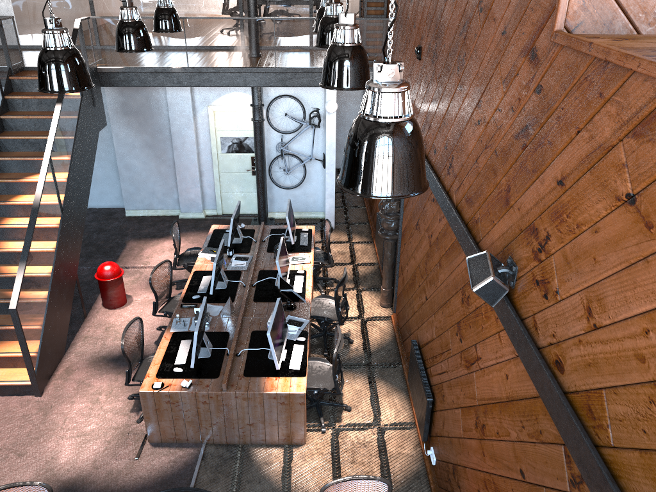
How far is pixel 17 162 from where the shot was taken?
26.1ft

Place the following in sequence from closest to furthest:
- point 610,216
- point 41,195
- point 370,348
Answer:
point 610,216, point 41,195, point 370,348

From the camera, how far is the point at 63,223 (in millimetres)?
7606

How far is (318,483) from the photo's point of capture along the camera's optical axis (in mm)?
5813

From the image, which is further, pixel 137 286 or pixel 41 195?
pixel 137 286

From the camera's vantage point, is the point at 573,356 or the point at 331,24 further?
the point at 331,24

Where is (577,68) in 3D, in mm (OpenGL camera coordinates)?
(1178, 836, -2683)

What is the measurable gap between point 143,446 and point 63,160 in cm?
397

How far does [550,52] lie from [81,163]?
7075 mm

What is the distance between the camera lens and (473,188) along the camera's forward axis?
4.38 metres

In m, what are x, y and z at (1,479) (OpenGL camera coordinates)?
(-3.34, -2.39, -5.81)

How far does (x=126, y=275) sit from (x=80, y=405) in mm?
3093

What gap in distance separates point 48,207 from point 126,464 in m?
3.35

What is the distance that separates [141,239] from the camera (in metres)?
10.7

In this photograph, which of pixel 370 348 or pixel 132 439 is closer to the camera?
pixel 132 439

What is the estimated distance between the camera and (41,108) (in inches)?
331

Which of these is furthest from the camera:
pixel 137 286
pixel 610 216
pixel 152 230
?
pixel 152 230

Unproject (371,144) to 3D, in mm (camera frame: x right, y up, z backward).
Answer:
(191, 450, -2515)

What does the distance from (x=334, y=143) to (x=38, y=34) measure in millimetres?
5784

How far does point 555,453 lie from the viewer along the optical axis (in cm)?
295

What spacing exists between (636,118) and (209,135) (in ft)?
31.5

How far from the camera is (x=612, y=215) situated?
239 centimetres

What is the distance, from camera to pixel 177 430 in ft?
20.3
